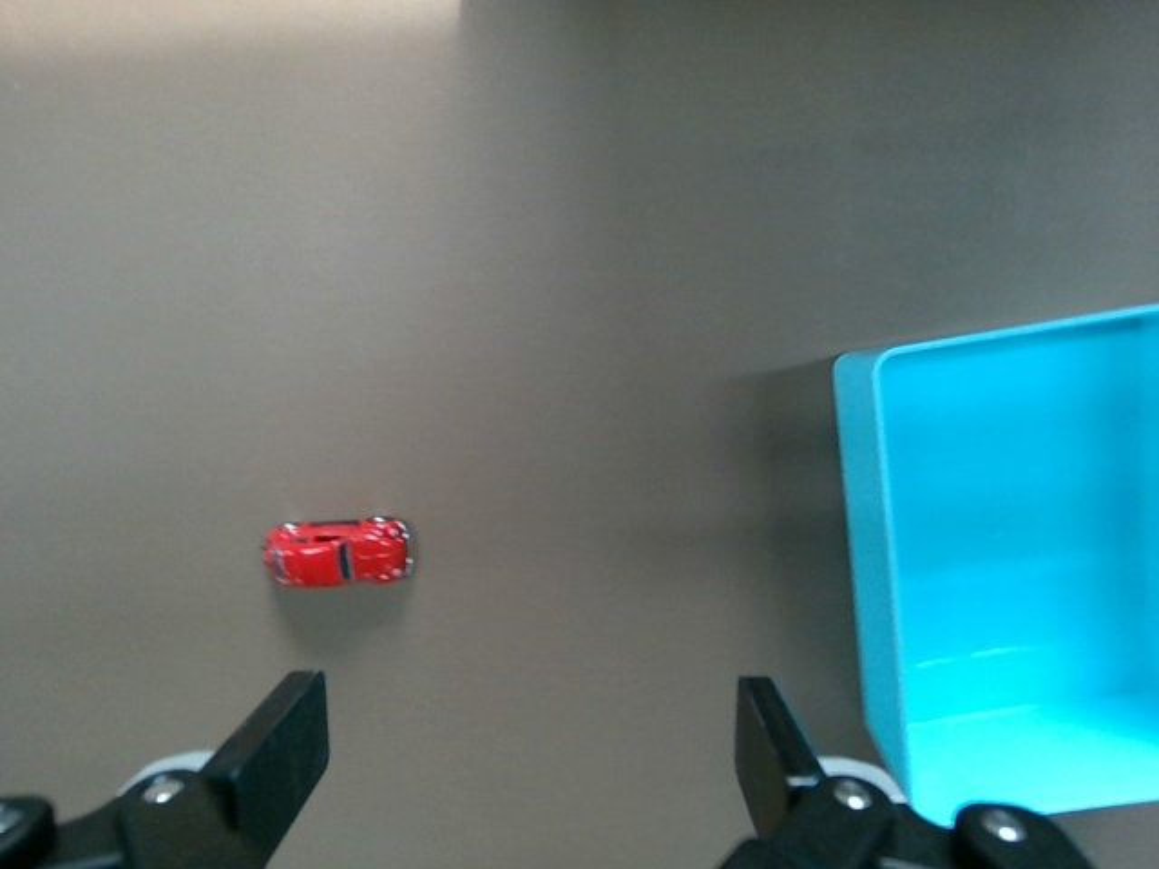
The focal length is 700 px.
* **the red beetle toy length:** 4 in
